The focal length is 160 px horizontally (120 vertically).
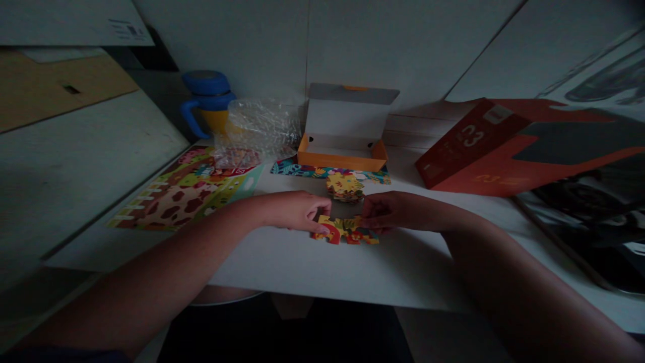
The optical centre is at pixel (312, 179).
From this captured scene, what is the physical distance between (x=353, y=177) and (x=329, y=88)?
30.9 cm

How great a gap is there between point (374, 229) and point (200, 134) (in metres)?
0.50

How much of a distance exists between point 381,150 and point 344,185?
9.45 inches

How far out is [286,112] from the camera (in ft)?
1.32

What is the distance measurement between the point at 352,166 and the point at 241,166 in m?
0.29

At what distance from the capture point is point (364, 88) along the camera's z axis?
385 millimetres

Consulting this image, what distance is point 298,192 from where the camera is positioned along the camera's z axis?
0.848 feet

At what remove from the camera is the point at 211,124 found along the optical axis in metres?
0.41

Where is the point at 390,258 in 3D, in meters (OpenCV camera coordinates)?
(0.132, 0.177, 0.264)

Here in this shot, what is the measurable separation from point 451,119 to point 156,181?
0.77 meters

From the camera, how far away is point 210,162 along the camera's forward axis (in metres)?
0.41

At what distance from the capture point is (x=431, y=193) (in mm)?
366

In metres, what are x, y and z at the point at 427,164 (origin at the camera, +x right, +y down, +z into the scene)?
(0.298, -0.050, 0.401)

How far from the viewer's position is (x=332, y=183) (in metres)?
0.31

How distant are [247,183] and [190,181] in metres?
0.13

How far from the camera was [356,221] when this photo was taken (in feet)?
0.95

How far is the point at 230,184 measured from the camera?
0.36 metres

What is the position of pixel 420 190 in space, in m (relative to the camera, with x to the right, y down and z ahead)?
(0.259, 0.035, 0.374)
